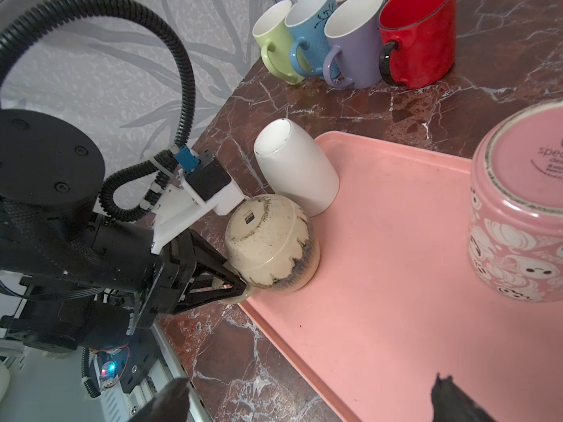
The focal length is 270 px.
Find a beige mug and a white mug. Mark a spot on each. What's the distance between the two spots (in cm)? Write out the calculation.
Beige mug: pixel (270, 241), depth ≈ 27.0 cm
White mug: pixel (295, 173), depth ≈ 30.9 cm
Offset across the image ≈ 7.6 cm
Depth offset = 30.9 - 27.0 = 3.9 cm
Distance = √(offset across the image² + depth offset²) = √(7.6² + 3.9²) = 8.5 cm
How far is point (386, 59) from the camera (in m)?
0.32
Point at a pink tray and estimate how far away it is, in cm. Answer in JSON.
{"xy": [369, 328], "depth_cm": 26.7}
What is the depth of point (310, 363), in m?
0.28
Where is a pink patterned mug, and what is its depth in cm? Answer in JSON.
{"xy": [552, 229], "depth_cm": 13.4}
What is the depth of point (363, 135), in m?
0.39
